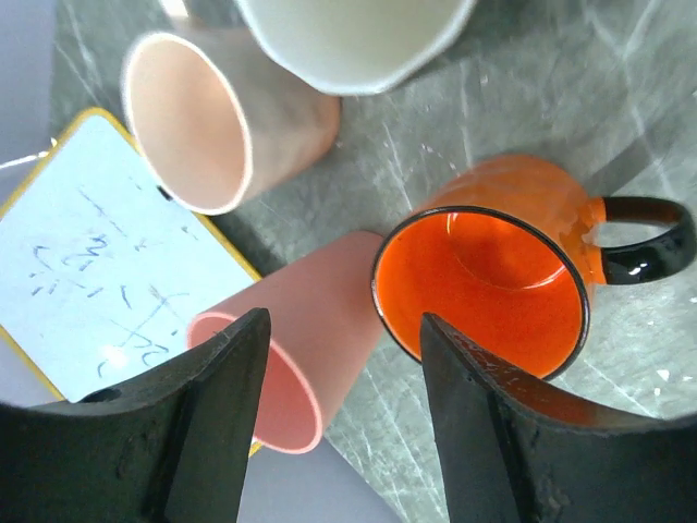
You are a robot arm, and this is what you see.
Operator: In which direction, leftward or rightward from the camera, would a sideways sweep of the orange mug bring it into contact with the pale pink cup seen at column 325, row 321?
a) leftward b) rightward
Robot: a
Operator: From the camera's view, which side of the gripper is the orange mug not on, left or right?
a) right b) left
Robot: b
